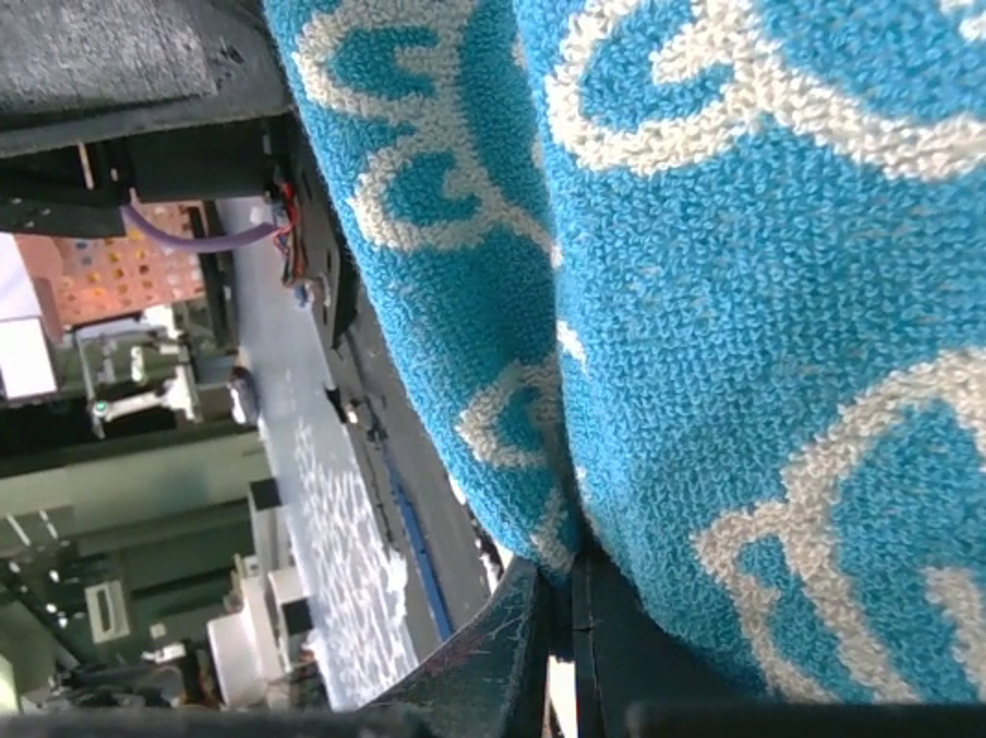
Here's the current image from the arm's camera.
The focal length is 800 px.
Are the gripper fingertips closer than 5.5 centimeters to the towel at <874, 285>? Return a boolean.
False
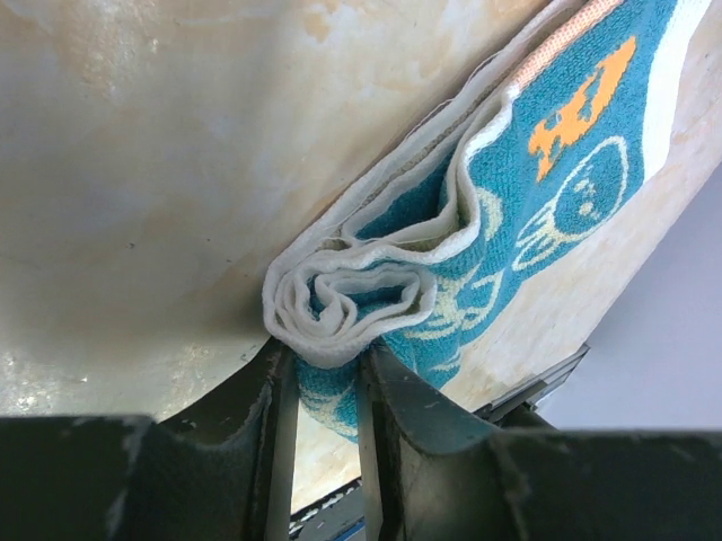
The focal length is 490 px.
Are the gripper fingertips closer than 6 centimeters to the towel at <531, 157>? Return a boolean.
False
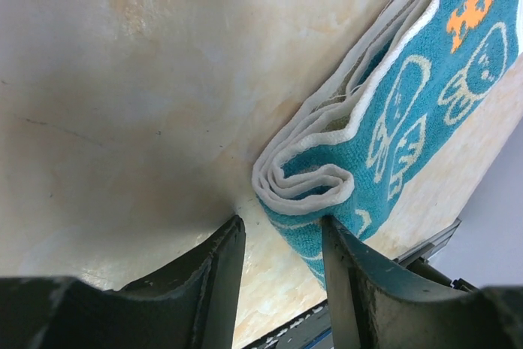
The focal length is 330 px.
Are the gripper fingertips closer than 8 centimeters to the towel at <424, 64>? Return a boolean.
False
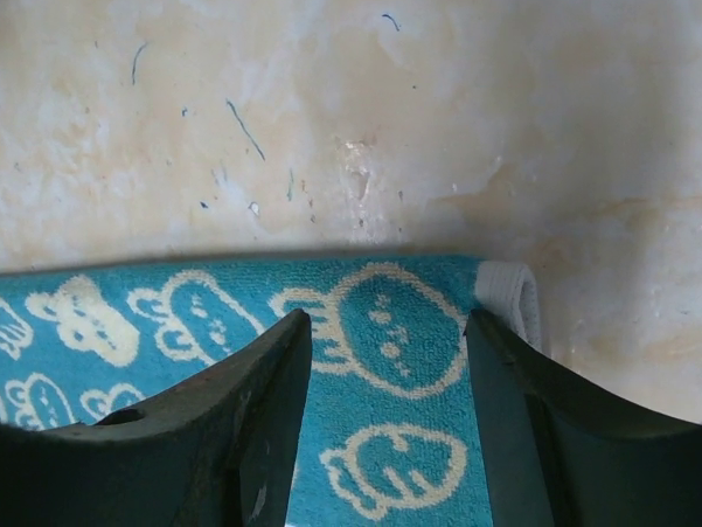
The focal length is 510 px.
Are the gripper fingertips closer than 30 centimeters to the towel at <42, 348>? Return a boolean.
True
